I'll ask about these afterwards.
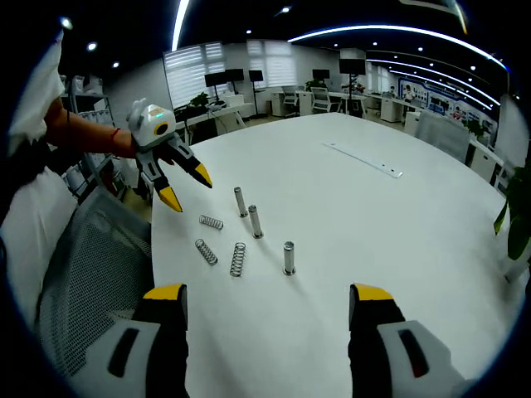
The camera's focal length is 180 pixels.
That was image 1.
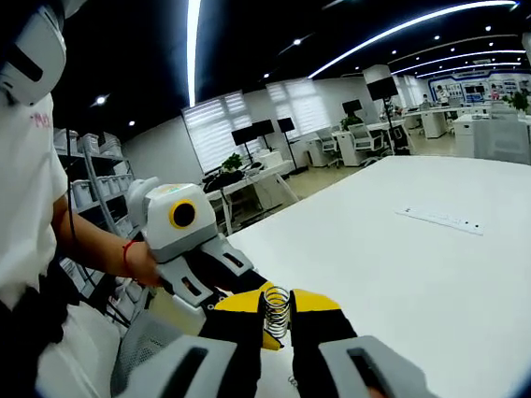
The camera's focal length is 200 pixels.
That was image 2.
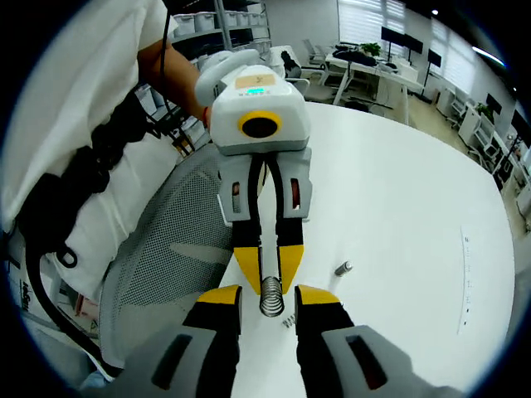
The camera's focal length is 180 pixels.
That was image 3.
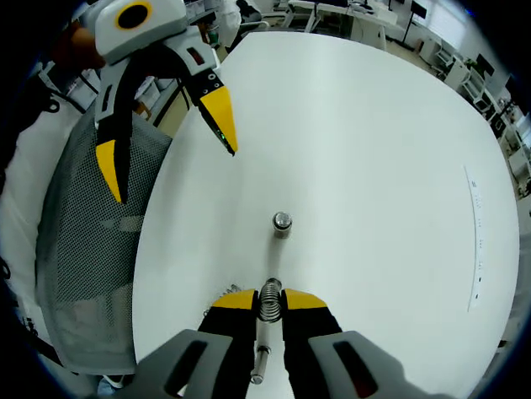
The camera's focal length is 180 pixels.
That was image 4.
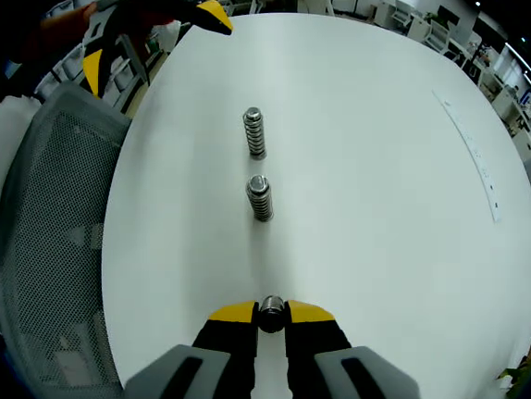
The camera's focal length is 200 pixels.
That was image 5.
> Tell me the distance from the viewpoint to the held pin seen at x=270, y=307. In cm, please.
10.0 centimetres
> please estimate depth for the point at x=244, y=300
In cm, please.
14.4 centimetres
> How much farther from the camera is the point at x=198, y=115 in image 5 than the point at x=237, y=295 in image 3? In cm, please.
13.7 centimetres
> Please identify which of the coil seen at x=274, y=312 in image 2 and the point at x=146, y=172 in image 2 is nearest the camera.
the coil seen at x=274, y=312 in image 2
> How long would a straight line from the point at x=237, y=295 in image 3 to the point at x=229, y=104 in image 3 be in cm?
11.1 centimetres
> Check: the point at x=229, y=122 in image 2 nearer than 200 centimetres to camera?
no
